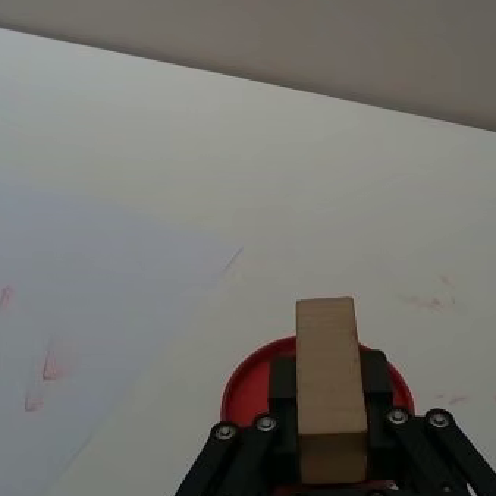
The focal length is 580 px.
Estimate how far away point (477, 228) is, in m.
0.303
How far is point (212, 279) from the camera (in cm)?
26.4
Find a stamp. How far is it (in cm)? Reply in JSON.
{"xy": [329, 376], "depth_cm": 15.3}
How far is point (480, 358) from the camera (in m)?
0.241
